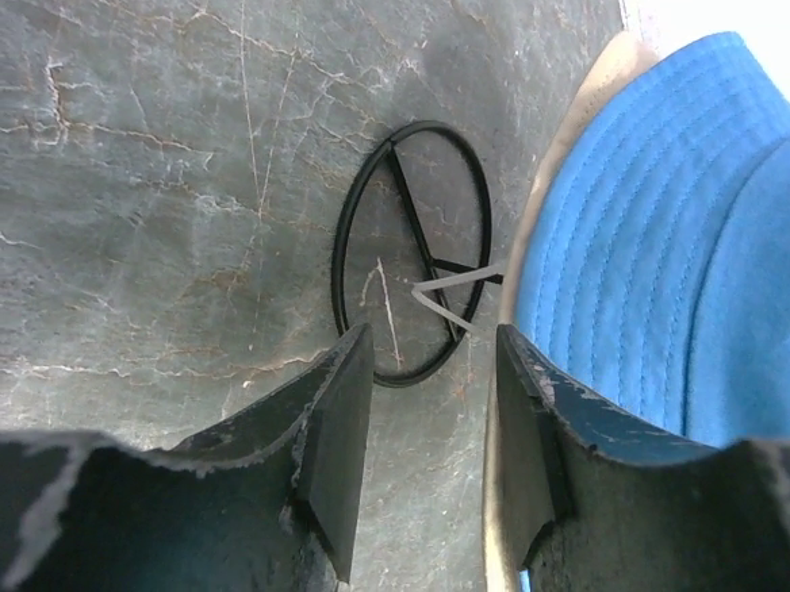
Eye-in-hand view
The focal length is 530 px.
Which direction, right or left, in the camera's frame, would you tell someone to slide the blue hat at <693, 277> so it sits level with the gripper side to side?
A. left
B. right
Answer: A
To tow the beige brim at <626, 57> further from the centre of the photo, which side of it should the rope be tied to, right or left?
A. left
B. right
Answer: B
